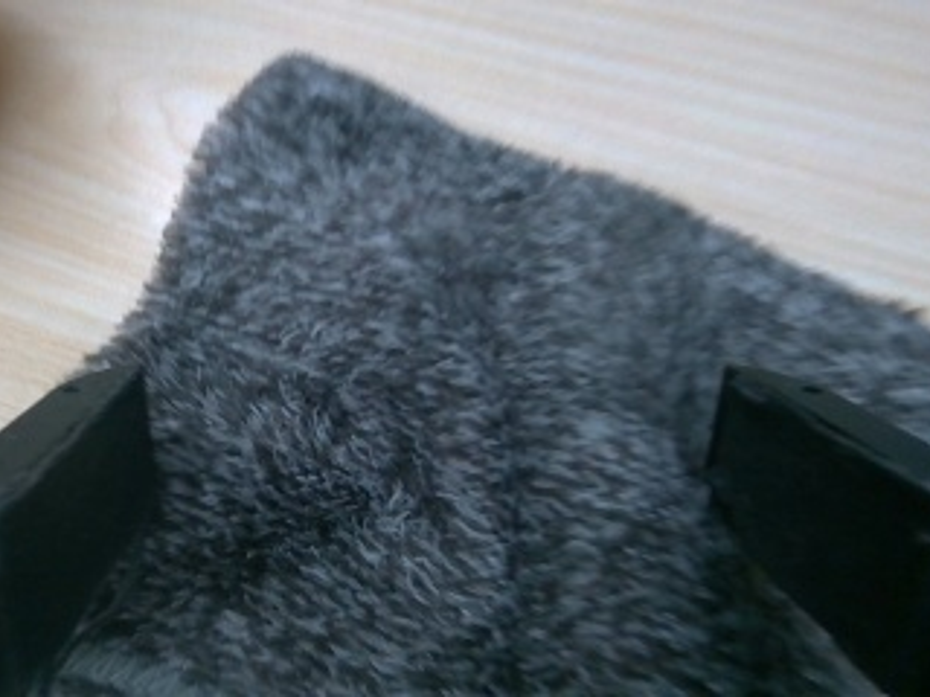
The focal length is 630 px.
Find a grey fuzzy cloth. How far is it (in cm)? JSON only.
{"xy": [486, 405], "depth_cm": 10.5}
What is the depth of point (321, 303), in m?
0.110
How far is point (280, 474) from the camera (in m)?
0.102
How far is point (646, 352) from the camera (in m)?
0.109
